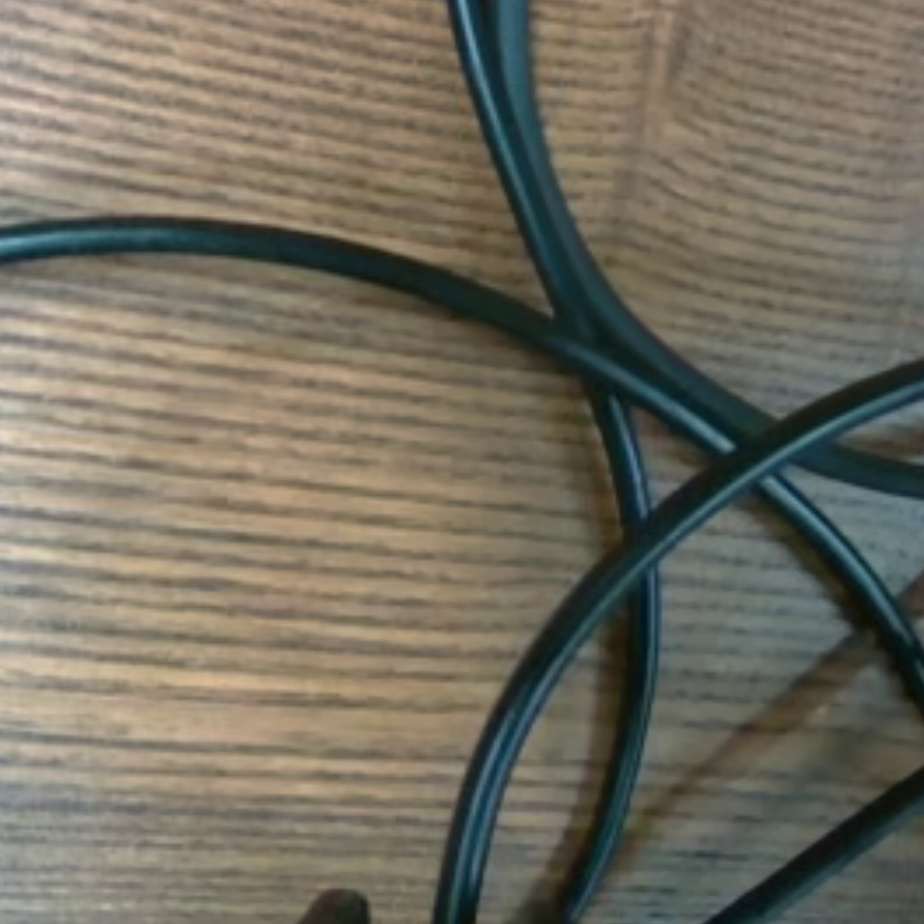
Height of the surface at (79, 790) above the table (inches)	0
